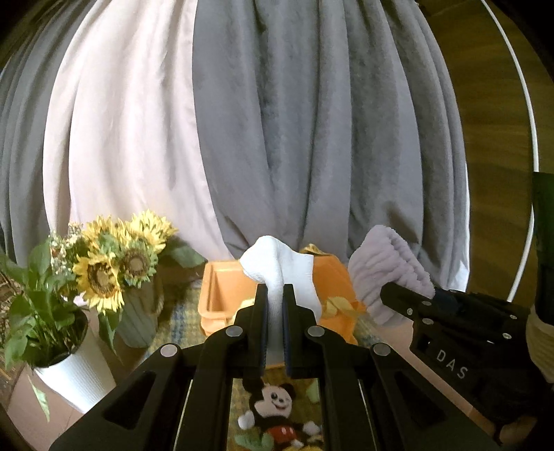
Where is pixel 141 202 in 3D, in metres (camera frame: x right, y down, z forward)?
(-0.306, -0.078, 0.418)

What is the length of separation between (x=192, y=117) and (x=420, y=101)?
0.55m

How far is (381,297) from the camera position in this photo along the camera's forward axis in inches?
5.74

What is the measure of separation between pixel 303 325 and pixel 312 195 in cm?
41.1

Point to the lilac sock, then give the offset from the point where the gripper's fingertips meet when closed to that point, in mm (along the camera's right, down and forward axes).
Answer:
(388, 267), offset (87, -11, 14)

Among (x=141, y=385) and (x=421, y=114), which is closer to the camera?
(x=141, y=385)

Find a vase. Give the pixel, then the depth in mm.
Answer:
[137,315], 315 mm

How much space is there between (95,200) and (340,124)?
1.844 ft

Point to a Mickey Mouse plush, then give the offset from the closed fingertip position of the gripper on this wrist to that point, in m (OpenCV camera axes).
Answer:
[277,413], offset (0.004, 0.199, 0.078)

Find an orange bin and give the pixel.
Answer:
(218,295)

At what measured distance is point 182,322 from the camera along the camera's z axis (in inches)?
16.92

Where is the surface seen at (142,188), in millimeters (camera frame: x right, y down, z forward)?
(-297, -107, 407)

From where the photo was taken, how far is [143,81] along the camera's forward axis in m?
0.31

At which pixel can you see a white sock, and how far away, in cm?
[277,267], 13.3 cm

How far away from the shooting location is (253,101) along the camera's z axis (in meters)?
0.36

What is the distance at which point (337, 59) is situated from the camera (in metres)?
0.34

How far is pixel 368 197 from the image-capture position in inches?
19.31

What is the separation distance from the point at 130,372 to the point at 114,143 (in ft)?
1.56

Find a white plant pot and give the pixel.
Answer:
(76,375)

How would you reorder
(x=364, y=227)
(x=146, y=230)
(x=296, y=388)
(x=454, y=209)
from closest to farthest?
(x=296, y=388)
(x=146, y=230)
(x=454, y=209)
(x=364, y=227)

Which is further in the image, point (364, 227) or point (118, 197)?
point (364, 227)

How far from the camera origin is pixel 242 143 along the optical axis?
1.293 feet

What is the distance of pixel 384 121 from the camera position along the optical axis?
0.39 metres
